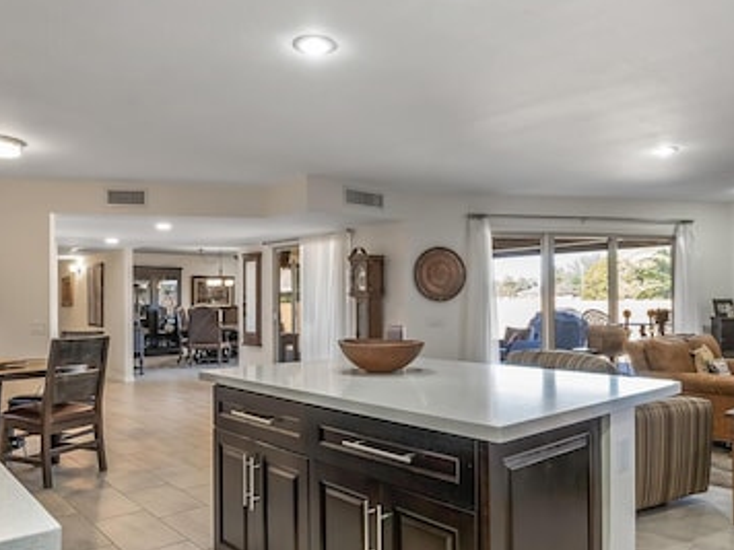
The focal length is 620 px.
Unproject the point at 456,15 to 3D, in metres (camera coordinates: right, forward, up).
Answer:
(0.36, 2.42, 1.02)

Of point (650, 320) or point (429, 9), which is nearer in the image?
point (429, 9)

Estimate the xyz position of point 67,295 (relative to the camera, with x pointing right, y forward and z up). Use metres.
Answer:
(-5.70, 12.05, -0.40)

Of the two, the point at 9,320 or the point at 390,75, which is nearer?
the point at 390,75

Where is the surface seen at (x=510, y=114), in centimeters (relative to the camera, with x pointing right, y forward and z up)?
(88, 373, 97)

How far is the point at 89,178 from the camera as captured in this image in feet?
18.5

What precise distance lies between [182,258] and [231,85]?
10344 mm

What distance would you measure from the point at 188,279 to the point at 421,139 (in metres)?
9.82

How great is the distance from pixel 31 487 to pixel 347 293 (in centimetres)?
379

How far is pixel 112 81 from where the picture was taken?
316 centimetres

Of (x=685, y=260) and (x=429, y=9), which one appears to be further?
(x=685, y=260)

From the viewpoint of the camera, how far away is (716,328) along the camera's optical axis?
7.10m

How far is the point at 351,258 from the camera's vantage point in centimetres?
682

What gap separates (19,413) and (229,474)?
241 cm

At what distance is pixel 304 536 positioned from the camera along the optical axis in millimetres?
2293

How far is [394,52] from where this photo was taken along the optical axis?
279cm

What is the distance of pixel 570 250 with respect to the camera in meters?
7.38

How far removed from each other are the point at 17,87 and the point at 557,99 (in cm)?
287

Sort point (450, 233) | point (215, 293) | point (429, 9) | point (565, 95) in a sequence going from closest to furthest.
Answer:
point (429, 9)
point (565, 95)
point (450, 233)
point (215, 293)

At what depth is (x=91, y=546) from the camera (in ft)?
10.6

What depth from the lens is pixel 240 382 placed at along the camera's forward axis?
2.63 metres

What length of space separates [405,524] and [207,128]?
2950mm

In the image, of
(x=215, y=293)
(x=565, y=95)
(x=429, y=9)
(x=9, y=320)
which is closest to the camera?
(x=429, y=9)
